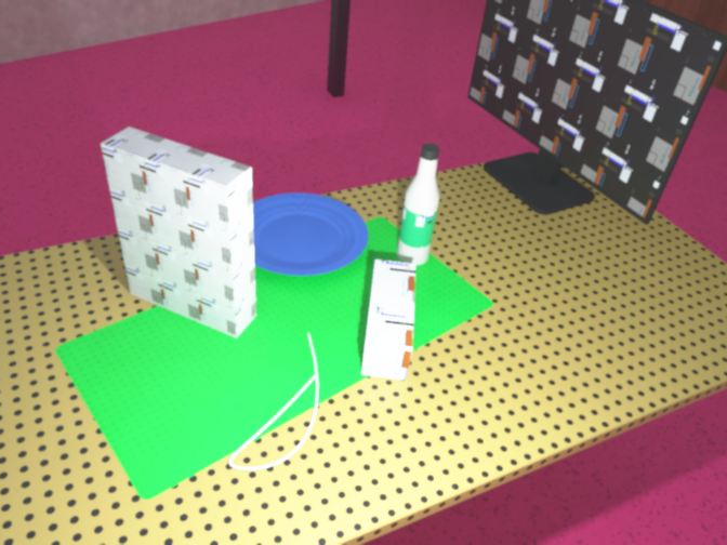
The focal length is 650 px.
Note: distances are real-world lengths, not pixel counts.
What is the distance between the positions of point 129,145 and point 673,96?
0.894 meters

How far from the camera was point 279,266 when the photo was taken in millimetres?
1158

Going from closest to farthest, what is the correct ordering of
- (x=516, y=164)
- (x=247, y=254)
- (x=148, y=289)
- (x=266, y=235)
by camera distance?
(x=247, y=254) < (x=148, y=289) < (x=266, y=235) < (x=516, y=164)

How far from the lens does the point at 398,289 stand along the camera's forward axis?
1047mm

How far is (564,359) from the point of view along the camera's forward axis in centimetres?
106.0

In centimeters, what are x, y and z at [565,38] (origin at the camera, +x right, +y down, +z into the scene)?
(40.1, -46.5, 129.2)

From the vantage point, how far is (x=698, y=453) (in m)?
1.727

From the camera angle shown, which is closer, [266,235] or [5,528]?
[5,528]

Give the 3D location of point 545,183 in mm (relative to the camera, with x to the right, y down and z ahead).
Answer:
(409, -200, 1461)

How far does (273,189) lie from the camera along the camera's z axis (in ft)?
8.264

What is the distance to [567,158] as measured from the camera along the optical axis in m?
1.371

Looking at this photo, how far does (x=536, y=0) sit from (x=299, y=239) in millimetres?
693

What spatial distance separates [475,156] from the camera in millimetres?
2852

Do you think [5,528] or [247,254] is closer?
[5,528]

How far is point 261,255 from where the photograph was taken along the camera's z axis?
46.50 inches

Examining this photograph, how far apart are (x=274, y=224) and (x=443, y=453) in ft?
1.895

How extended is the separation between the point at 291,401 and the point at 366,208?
525 mm

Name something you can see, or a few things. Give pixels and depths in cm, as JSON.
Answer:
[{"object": "monitor", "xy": [592, 96], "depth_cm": 127.1}, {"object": "plate", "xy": [306, 234], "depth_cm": 125.2}, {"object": "bottle", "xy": [420, 210], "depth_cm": 113.4}]
